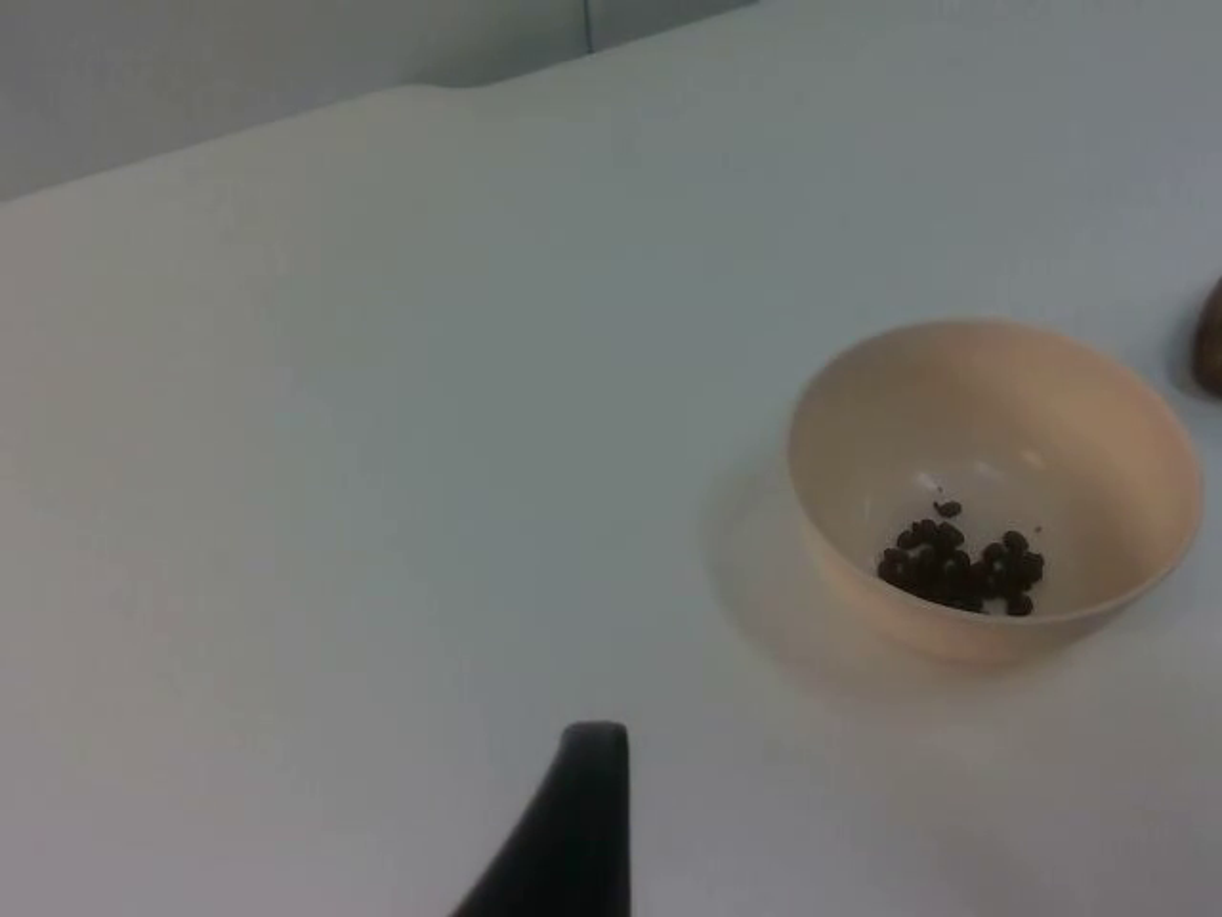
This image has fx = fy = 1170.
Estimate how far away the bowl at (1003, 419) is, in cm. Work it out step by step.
Actual size ≈ 14.5 cm
Edges: (811, 542), (1177, 420)
Size in pixels = √((1177 − 811)² + (542 − 420)²) = 386 px
Distance = focal length × actual size / size in pixels = 1170 × 14.5 / 386 = 44.0 cm
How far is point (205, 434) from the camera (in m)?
0.552
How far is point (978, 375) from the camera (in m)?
0.479
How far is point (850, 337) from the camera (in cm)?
57.2
